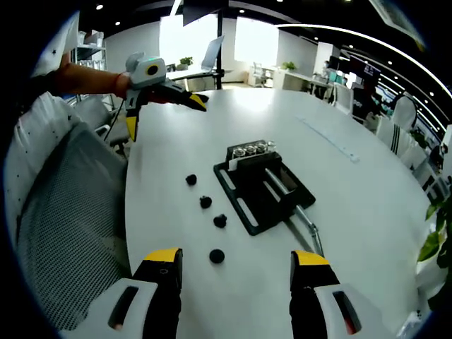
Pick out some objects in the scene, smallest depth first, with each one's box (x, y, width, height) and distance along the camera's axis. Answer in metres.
small black knob: [209, 249, 16, 15], 0.165 m
small black knob: [213, 214, 14, 14], 0.202 m
small black knob: [200, 196, 12, 12], 0.222 m
black plastic tray: [213, 157, 103, 79], 0.228 m
small black knob: [186, 174, 11, 12], 0.251 m
white office chair: [332, 83, 21, 32], 1.399 m
green leafy plant: [180, 57, 13, 9], 2.206 m
green leafy plant: [282, 61, 15, 10], 3.097 m
white office chair: [253, 62, 17, 26], 3.491 m

